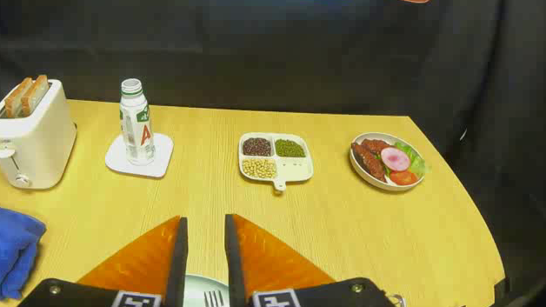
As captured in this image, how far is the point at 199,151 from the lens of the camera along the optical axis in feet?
1.912

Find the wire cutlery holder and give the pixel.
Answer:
[399,302]

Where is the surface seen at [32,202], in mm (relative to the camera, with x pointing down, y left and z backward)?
(130, 409, -356)

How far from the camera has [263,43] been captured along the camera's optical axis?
594 millimetres

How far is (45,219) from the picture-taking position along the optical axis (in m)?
0.345

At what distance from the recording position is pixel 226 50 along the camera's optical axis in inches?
23.34

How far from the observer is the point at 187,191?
493mm

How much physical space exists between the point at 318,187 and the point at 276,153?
4.98 inches

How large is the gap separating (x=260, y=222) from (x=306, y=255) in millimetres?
107

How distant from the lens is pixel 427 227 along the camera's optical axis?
1.714 feet

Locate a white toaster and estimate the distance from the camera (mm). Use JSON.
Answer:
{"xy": [30, 136], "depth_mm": 295}

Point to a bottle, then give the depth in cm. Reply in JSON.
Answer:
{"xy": [137, 132], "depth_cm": 44.0}

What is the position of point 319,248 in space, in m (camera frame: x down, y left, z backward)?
(0.190, -0.087, -0.456)

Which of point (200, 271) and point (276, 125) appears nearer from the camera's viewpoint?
point (200, 271)

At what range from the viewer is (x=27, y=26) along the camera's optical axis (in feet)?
1.345

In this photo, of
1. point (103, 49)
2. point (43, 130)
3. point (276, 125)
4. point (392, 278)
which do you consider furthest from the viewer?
point (276, 125)

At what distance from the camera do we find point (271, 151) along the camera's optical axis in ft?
2.016

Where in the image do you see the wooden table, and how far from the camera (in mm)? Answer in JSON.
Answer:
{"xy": [341, 236], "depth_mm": 484}

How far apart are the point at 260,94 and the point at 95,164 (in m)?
0.446

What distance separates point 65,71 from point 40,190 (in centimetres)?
37.4

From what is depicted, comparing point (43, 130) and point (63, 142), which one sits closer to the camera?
point (43, 130)
